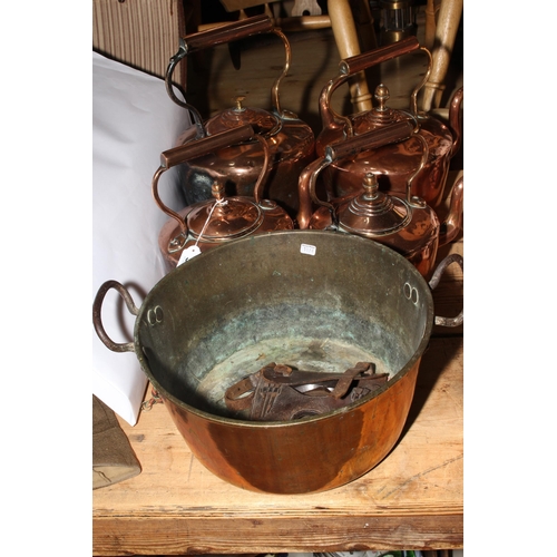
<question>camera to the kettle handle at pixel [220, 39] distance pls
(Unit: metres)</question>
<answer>about 1.412 metres</answer>
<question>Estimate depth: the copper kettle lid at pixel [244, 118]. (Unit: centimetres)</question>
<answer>about 143.5 centimetres</answer>
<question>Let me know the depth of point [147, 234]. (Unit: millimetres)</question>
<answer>about 1427 millimetres</answer>
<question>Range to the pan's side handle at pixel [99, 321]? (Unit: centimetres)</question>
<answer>about 119.4 centimetres</answer>
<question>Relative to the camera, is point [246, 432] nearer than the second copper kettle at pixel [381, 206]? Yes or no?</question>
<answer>yes</answer>
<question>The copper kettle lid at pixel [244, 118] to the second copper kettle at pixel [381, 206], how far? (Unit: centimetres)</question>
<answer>about 26.6 centimetres</answer>
